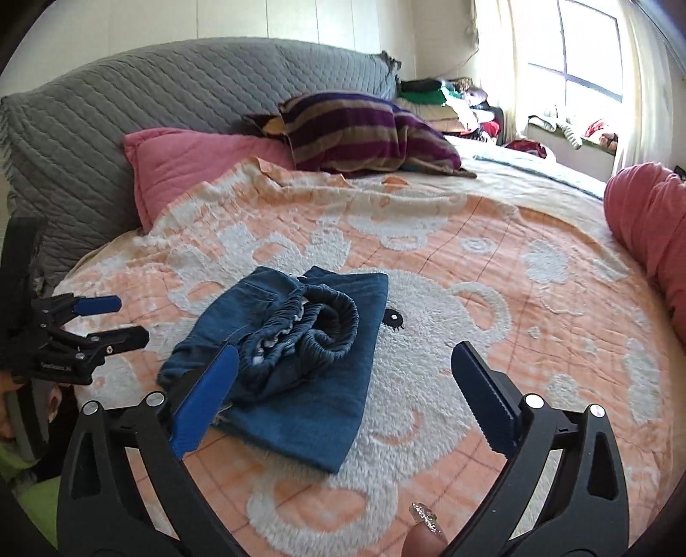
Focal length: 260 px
Q: Would you say the spot at pixel (485, 470) is behind the striped cushion at (356, 129), depth-wise, from the camera's view? Yes or no?
A: No.
Q: Judge whether the grey quilted headboard at (172, 86) lies more than 400 millimetres away from the camera. Yes or no?
A: Yes.
Q: In this image, which is closer: the pink pillow at (193, 167) or the elastic waistband at (326, 317)? Reply in plain English.
A: I'd say the elastic waistband.
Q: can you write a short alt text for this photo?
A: robot grippers reach toward folded denim clothing on a bed with a peach and white patterned blanket.
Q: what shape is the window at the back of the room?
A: roughly rectangular
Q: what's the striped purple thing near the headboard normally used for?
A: resting your head or back on
